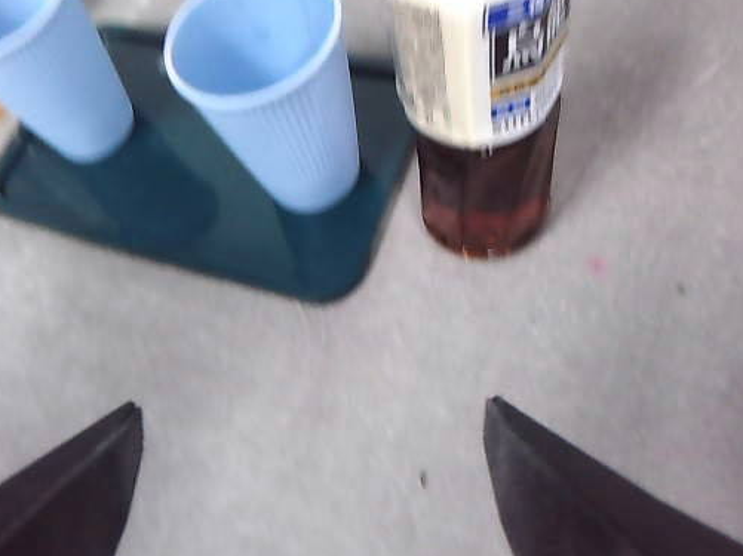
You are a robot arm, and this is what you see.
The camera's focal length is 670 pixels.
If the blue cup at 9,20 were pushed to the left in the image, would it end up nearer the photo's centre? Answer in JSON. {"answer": "no"}
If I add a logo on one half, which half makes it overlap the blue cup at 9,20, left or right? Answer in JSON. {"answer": "left"}
